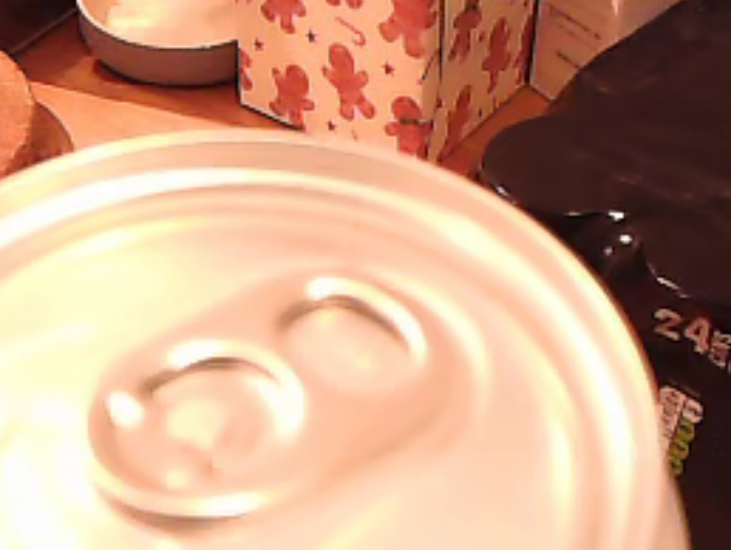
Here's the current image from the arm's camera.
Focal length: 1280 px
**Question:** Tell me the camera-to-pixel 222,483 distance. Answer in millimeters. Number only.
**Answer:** 69

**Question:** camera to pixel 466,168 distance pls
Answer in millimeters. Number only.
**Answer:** 631

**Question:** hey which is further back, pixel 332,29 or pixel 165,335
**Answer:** pixel 332,29

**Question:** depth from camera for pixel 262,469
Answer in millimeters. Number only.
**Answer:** 69

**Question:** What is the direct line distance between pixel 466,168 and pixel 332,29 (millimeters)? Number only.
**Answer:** 94

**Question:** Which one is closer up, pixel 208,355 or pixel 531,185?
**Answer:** pixel 208,355

